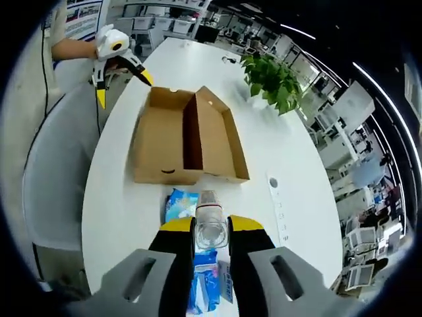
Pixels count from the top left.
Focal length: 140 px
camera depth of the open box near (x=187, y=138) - 42.3 centimeters
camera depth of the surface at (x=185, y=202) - 29.1 centimeters
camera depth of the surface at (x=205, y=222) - 10.4 centimeters
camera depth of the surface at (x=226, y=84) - 74.7 centimeters
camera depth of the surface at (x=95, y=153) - 29.6 centimeters
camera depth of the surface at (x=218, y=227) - 10.1 centimeters
